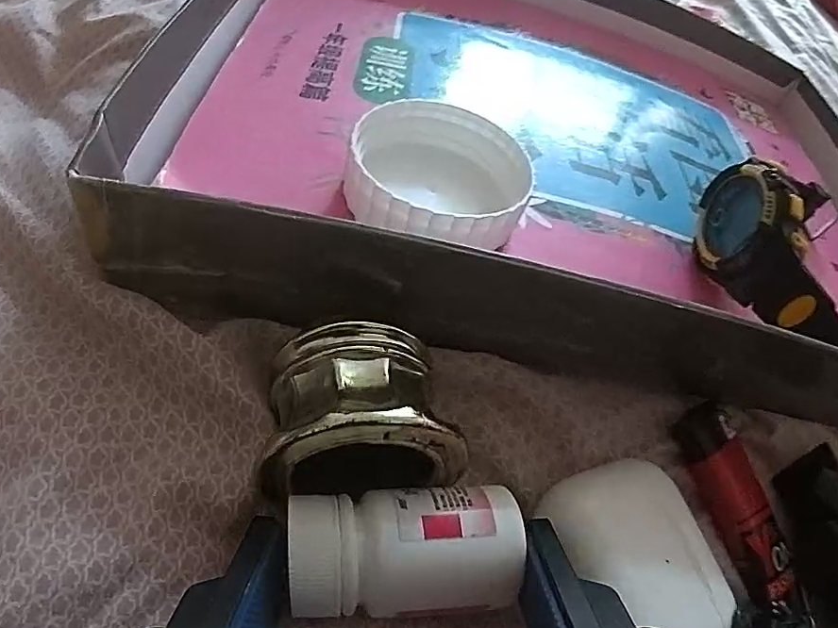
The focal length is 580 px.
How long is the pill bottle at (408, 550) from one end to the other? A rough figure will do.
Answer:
It's about 0.04 meters long.
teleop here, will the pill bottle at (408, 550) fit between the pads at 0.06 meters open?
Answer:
Yes.
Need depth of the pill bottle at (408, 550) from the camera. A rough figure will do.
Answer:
Its depth is about 0.10 meters.
